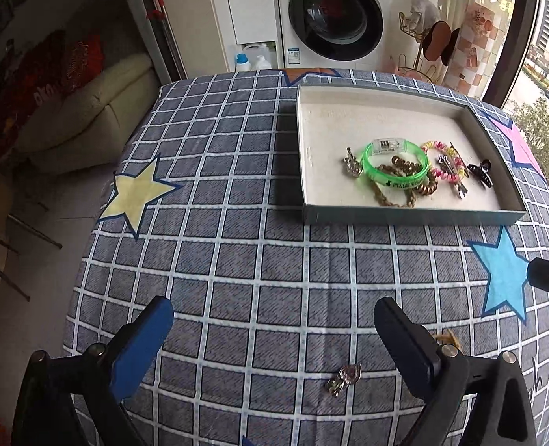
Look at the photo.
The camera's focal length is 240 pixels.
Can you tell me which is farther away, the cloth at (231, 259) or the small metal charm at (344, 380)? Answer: The cloth is the more distant one.
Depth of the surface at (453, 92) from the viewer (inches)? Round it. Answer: 13 in or so.
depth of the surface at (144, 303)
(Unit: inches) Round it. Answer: Close to 8 in.
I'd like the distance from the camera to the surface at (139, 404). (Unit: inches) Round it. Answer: Roughly 6 in.
